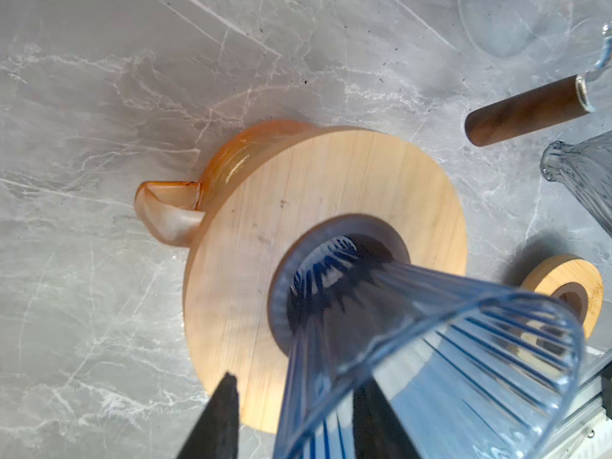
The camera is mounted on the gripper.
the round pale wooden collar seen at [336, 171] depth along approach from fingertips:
5.9 centimetres
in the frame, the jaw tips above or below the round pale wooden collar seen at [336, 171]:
below
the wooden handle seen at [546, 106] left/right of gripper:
right
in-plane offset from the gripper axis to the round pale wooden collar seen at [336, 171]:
right 1.5 centimetres; up 3.0 centimetres
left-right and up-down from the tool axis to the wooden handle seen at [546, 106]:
right 13.5 centimetres; up 3.0 centimetres
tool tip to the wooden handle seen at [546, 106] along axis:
13.3 centimetres
